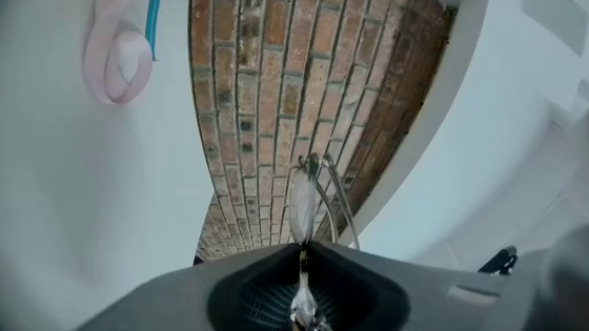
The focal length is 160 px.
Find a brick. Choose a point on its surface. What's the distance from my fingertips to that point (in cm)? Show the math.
Where the fingertips would meet: pixel (316, 241), depth ≈ 11.0 cm
Brick: pixel (318, 74), depth ≈ 37.7 cm
Ahead = object depth − fingertip depth = 37.7 − 11.0 = 26.7 cm
Right of the fingertips ≈ 2.4 cm
Down from the fingertips ≈ -30.0 cm
Straight-line distance = √(ahead² + right² + down²) = √(26.7² + 2.4² + (-30.0)²) = 40.2 cm
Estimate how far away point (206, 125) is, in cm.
41.6
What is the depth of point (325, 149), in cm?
54.6
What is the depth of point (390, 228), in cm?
75.8
